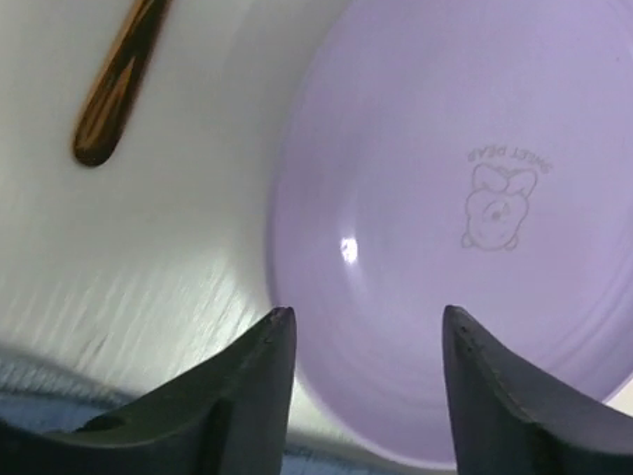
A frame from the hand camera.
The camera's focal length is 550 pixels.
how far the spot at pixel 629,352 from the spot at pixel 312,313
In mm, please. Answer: Estimated: 156mm.
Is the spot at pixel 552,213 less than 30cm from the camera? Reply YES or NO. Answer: YES
